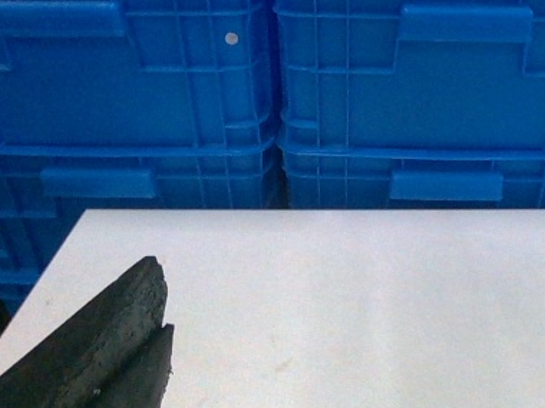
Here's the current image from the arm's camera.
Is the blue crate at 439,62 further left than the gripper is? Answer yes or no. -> No.
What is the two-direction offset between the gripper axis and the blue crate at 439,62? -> Right: 6.1 cm, then down: 11.5 cm.
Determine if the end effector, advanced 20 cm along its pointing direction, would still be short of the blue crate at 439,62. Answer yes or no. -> Yes.
